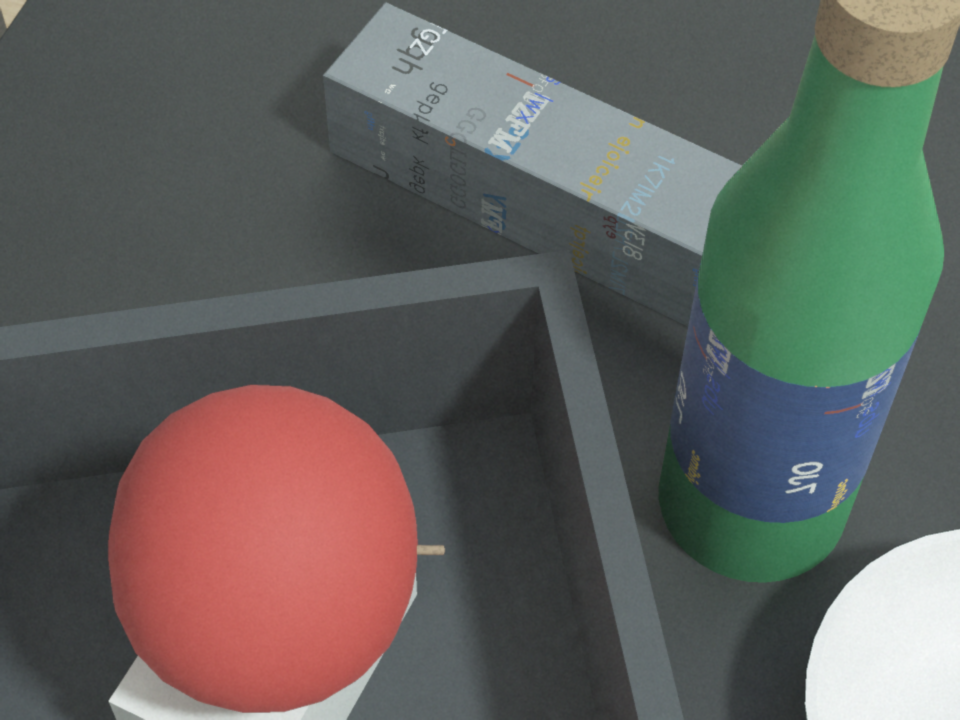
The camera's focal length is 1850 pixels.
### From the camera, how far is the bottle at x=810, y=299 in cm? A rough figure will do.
The depth is 45 centimeters.

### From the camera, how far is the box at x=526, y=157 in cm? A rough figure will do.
The depth is 61 centimeters.

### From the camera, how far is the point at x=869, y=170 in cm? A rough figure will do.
The depth is 42 centimeters.

